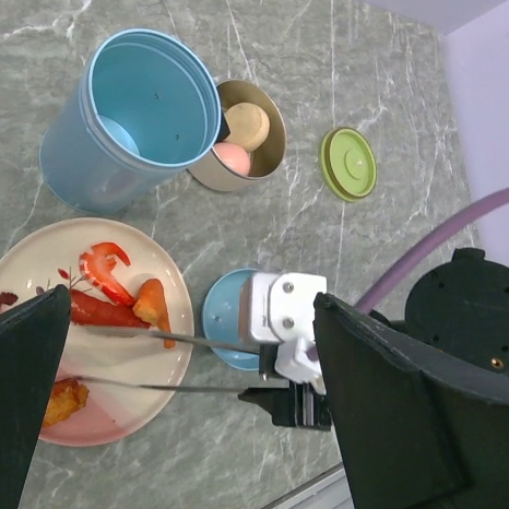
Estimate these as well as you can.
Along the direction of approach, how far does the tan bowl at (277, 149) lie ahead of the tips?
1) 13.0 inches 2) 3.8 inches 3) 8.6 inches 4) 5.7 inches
1) 13.0 inches
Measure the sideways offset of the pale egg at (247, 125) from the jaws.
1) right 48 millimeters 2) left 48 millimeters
1) right 48 millimeters
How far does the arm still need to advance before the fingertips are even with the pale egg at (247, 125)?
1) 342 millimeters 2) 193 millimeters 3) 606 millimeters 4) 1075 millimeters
1) 342 millimeters
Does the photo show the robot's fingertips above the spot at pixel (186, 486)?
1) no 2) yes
2) yes
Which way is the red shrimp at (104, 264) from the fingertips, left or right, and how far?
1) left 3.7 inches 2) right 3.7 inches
1) left 3.7 inches
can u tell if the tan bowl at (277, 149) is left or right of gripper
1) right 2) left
1) right
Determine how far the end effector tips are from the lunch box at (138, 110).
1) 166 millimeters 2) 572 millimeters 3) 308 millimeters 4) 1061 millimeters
3) 308 millimeters
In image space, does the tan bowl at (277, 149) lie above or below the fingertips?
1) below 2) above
2) above
